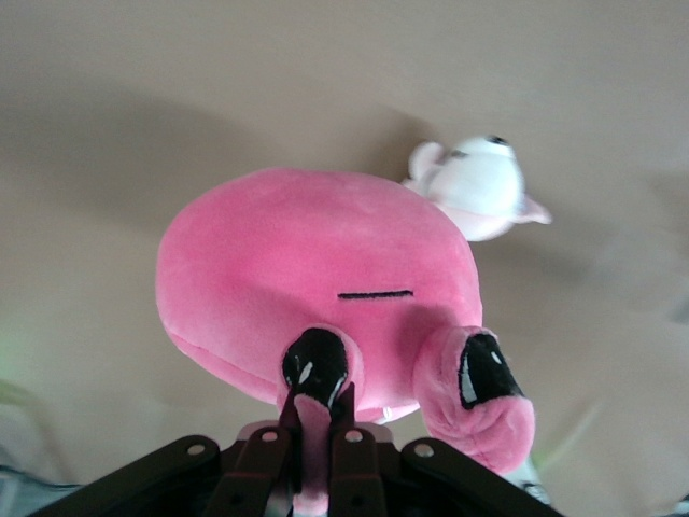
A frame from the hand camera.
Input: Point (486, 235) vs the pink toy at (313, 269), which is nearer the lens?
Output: The nearer one is the pink toy at (313, 269).
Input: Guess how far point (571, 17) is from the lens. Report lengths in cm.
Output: Depth: 50.7 cm.
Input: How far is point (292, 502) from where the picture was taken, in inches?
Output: Somewhere near 4.7 in.
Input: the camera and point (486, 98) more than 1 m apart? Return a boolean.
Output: False
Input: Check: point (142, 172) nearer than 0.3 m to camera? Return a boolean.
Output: False
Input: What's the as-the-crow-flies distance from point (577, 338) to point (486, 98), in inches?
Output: Close to 19.5 in.
